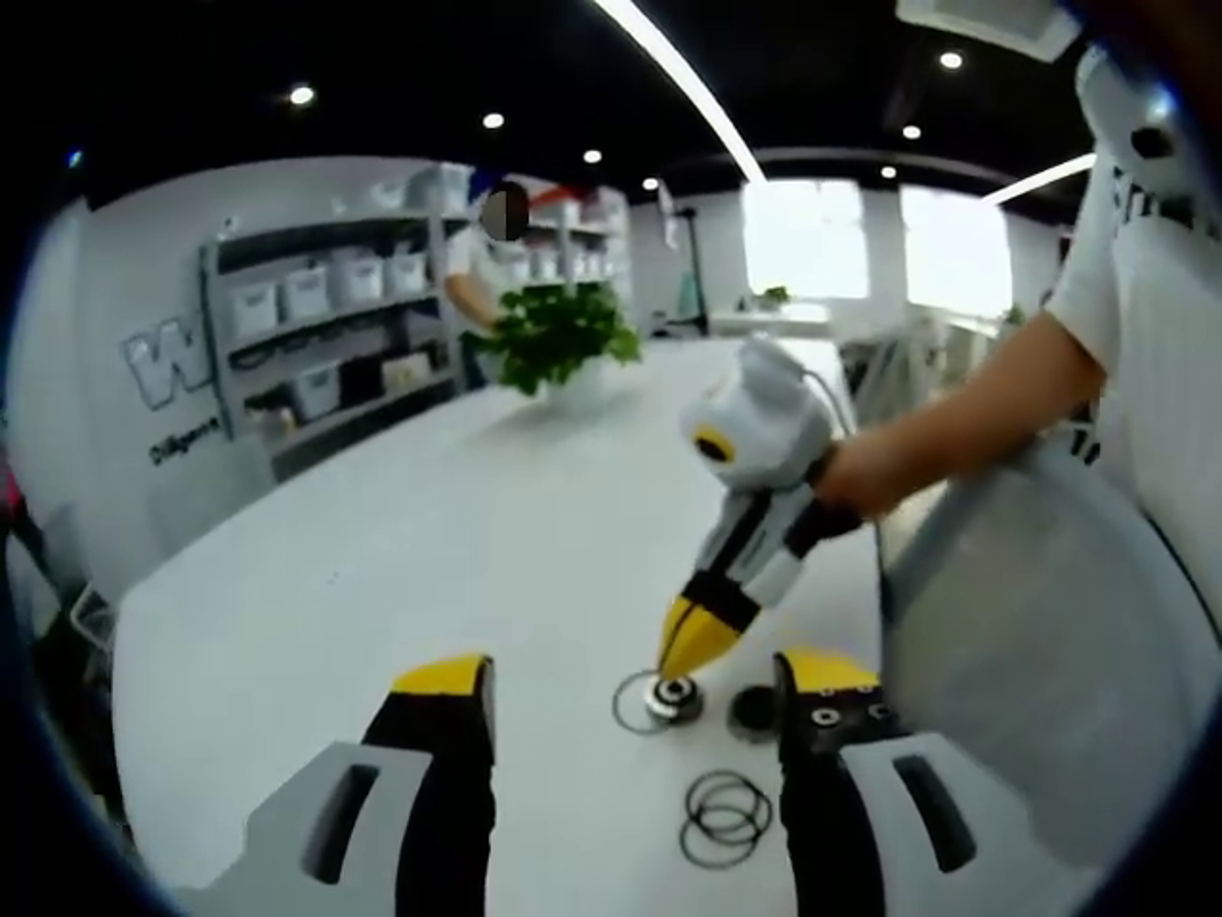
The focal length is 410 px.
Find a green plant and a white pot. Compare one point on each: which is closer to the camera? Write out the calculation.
Green plant: at (548, 329), depth ≈ 78.4 cm
White pot: at (579, 396), depth ≈ 88.2 cm
Compare the depths: 78.4 < 88.2
Closer: green plant
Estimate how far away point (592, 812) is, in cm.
17.8
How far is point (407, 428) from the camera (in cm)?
102.7
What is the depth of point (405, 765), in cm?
5.3
